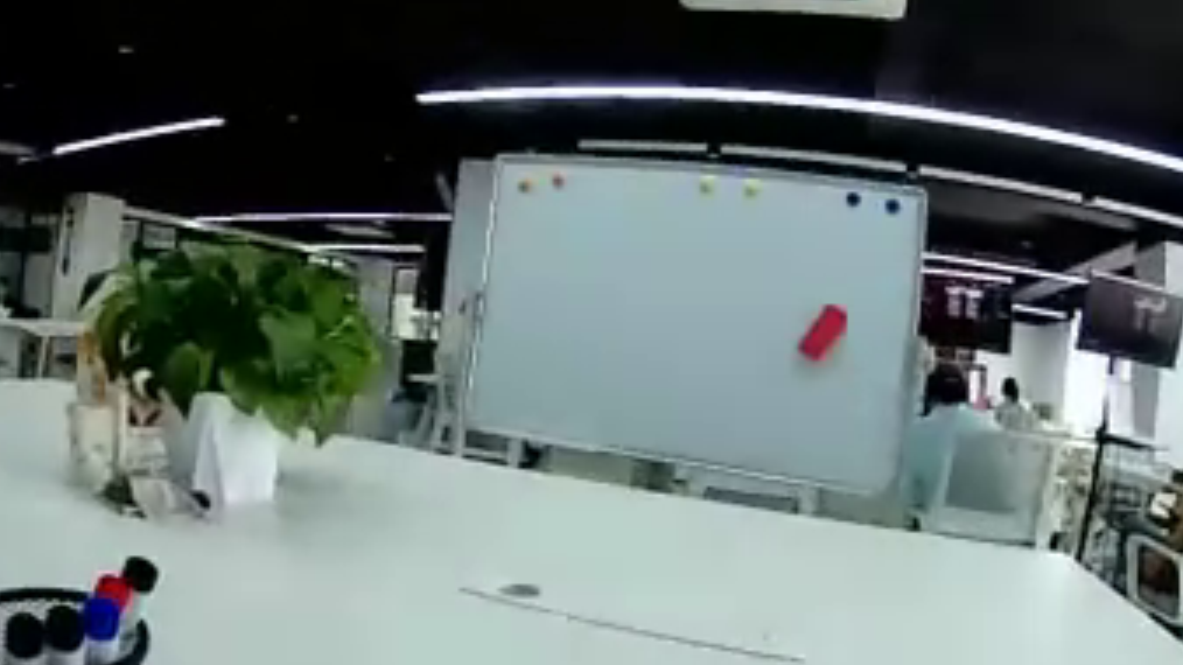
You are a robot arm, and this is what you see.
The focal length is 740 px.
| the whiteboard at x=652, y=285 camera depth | 142.4cm. |
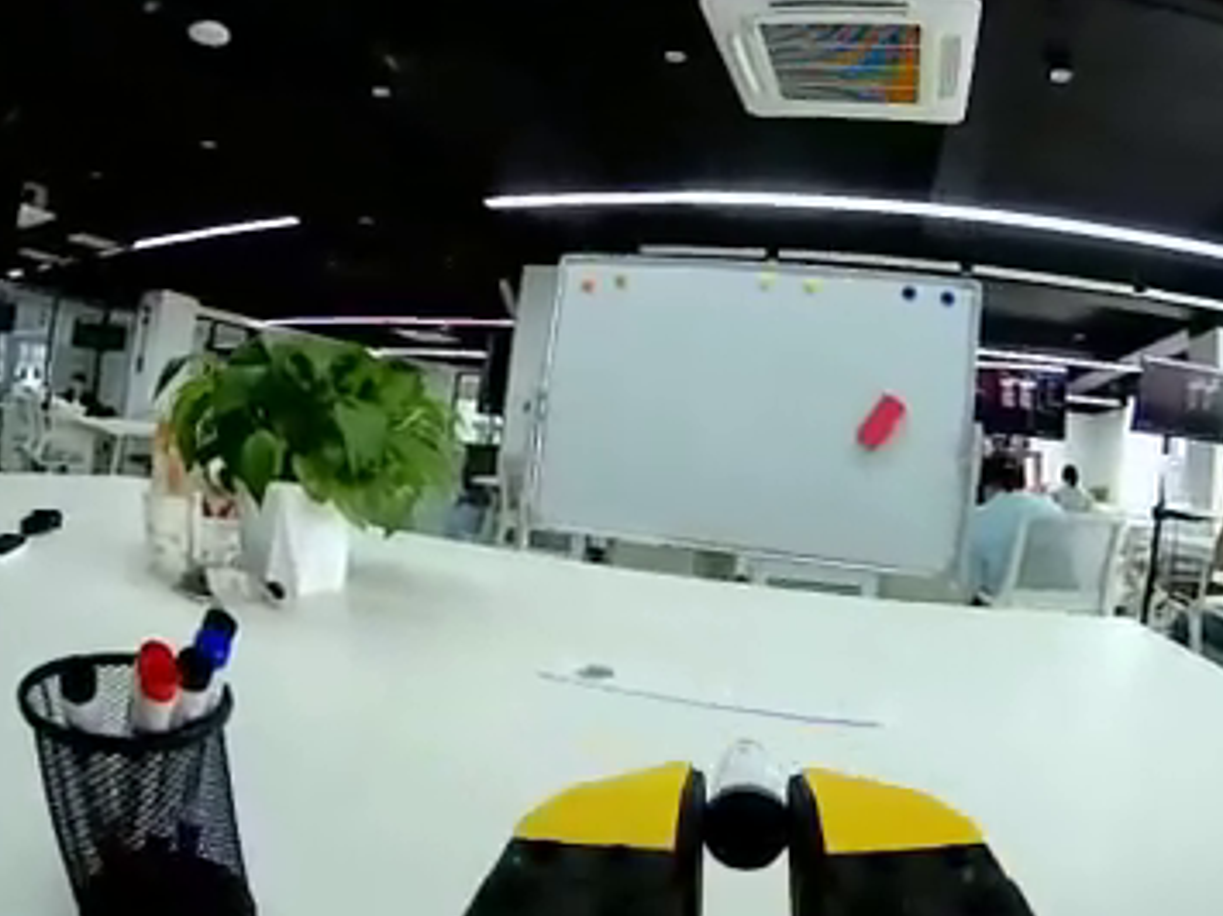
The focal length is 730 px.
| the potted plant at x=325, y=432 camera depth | 67.7cm. |
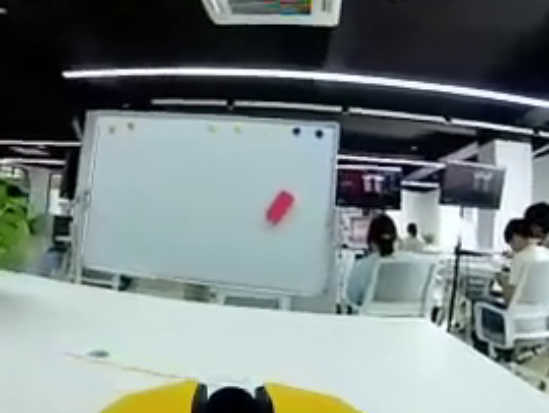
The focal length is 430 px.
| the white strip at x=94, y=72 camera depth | 453.6cm. |
